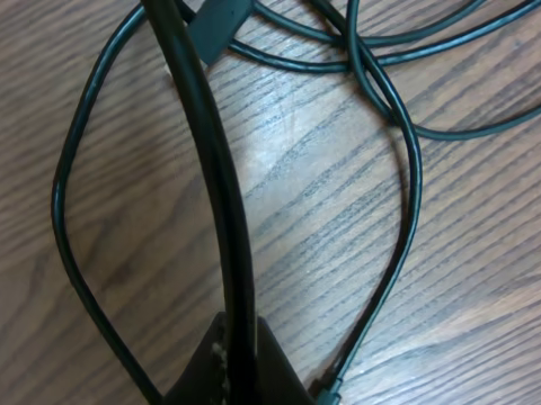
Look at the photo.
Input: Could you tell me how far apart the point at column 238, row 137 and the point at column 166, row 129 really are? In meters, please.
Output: 0.031
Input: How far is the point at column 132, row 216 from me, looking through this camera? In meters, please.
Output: 0.156
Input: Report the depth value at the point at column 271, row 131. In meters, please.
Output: 0.158
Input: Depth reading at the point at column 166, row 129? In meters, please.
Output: 0.152
